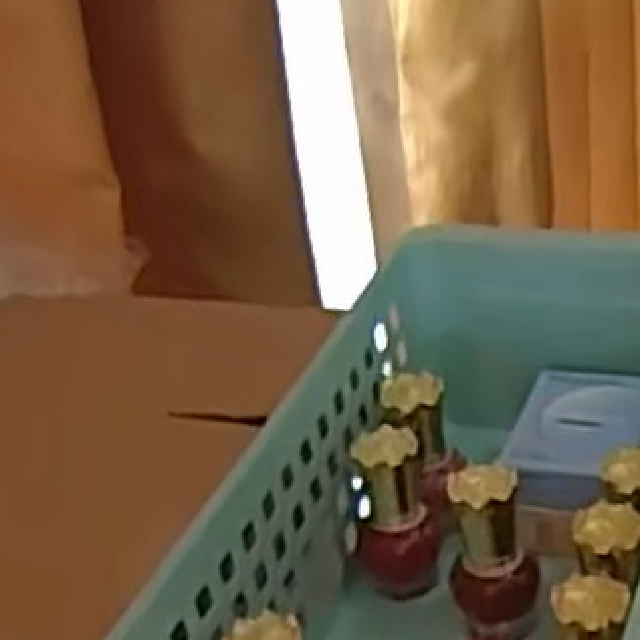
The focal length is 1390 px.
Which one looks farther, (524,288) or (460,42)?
(460,42)

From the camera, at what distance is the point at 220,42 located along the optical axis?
703mm

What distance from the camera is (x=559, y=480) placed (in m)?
0.47

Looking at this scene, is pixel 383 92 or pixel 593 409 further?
pixel 383 92

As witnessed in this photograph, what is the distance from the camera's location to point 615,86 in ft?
4.42

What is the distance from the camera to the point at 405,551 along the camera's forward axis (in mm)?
476

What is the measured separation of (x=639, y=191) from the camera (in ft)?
4.83

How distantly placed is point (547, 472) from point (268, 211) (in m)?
0.34

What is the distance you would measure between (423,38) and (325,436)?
0.65 meters

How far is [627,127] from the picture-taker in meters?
1.42

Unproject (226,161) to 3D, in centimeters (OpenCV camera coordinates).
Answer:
(-4.8, -8.2, 72.4)

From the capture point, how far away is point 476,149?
1.11 m

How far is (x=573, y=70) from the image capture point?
1.22m

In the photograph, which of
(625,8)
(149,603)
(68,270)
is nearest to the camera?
(149,603)

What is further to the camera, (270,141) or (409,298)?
(270,141)

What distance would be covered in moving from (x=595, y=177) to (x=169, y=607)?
1025 mm

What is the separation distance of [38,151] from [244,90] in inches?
4.31

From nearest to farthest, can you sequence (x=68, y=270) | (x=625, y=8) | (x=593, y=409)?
1. (x=593, y=409)
2. (x=68, y=270)
3. (x=625, y=8)

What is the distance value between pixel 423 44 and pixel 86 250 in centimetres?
44.6

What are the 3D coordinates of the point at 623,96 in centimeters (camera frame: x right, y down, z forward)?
(30.5, -22.5, 138.3)

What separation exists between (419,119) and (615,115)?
0.35 meters

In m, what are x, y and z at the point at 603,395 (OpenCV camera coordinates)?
(0.104, 0.028, 0.503)

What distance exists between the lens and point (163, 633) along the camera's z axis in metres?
0.38
